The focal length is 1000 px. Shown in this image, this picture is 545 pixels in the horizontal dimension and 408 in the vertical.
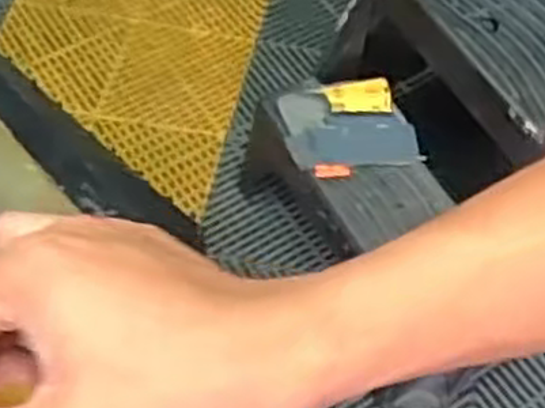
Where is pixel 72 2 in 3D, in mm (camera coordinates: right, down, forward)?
(-325, -330, 1641)

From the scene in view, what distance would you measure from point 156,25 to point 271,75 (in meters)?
0.209

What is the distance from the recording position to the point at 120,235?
351mm

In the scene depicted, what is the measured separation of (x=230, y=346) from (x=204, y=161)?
1.162 meters

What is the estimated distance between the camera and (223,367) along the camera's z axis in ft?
1.045

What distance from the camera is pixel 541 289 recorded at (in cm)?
32.1

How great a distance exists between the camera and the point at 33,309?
0.327m

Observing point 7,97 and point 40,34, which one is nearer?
point 7,97

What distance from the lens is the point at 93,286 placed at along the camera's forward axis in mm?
326

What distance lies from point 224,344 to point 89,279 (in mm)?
48

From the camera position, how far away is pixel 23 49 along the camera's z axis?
5.119ft

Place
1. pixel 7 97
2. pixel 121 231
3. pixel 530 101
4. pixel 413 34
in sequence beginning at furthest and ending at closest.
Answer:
pixel 413 34
pixel 530 101
pixel 7 97
pixel 121 231

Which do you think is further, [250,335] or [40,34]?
[40,34]

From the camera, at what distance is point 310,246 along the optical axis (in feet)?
4.587

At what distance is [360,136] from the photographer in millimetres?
1223

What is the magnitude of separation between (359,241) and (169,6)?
64.6 centimetres

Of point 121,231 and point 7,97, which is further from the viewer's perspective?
point 7,97

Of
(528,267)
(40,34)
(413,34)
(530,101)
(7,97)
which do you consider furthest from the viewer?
(40,34)

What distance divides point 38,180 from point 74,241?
0.178 metres

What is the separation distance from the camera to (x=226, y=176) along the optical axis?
1.458 meters

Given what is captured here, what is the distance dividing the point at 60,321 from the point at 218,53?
1.300 meters

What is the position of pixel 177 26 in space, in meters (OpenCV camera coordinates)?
(-0.154, -0.288, 1.618)

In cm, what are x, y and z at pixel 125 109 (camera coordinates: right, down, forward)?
(-22.0, -14.3, 152.0)
